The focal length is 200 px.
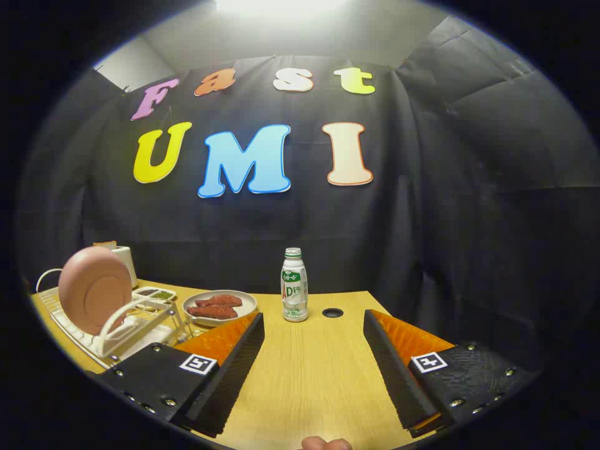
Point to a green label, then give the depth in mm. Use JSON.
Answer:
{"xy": [294, 285], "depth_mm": 429}

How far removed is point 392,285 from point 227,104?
107.4 centimetres

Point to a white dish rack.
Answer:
[115,337]

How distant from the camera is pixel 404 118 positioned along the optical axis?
2.234 feet

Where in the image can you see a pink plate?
[94,298]

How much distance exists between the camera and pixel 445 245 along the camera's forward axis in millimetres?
560

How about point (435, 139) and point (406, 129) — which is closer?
point (435, 139)

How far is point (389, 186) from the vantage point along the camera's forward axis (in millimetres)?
673

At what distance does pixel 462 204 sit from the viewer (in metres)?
0.507

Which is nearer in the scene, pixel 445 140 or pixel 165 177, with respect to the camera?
pixel 445 140

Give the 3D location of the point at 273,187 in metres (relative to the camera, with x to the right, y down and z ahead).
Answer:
(-0.089, -0.141, 0.666)

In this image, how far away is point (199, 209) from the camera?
0.663 m

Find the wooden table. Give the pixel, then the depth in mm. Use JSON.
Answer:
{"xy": [309, 381], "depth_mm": 213}

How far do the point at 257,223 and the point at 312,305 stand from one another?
1.127 feet

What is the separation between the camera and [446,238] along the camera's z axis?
0.557 meters

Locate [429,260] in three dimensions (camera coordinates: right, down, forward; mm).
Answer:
(464, 146, 624)

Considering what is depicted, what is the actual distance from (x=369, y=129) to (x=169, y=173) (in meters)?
0.804

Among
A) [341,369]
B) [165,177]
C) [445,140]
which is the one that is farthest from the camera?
[165,177]

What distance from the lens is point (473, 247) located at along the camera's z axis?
1.507 ft

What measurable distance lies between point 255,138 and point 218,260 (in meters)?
0.515

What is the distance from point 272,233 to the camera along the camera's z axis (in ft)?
2.174
